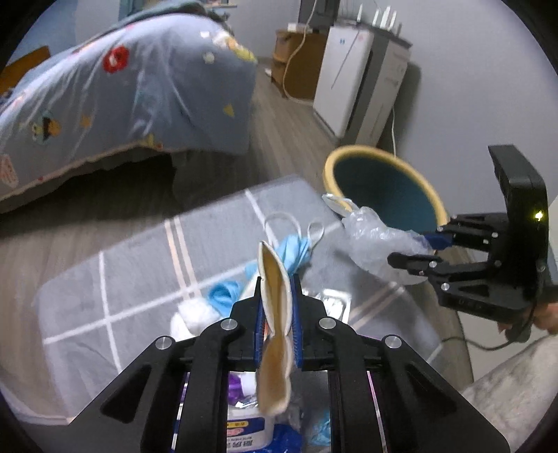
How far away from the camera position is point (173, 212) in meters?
0.575

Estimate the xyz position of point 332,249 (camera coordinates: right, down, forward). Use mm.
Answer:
(72, 27, 286)

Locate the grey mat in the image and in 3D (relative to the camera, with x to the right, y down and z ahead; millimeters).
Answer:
(140, 265), at (-182, 46, 236)

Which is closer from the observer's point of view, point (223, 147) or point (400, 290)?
point (400, 290)

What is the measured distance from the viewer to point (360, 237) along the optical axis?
19.2 centimetres

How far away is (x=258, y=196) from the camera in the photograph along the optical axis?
1.077 ft

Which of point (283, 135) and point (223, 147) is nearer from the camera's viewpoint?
point (223, 147)

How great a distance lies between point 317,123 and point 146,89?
2.981ft

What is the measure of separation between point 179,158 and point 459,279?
1.897ft

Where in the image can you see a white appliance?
[356,80]

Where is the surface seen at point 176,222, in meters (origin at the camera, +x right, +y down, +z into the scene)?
(-0.145, -0.011, 0.281)

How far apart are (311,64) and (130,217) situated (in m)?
1.325

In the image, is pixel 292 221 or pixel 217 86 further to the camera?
pixel 217 86

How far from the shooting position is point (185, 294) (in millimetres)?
227

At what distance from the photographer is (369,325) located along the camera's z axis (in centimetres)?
22.7

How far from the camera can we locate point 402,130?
791 millimetres

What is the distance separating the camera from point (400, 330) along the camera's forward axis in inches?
8.74

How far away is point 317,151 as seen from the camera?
2.834ft

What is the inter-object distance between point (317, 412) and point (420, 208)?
0.426m

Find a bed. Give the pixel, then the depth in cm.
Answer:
(122,87), 31.2 cm

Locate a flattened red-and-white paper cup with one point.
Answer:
(276, 314)
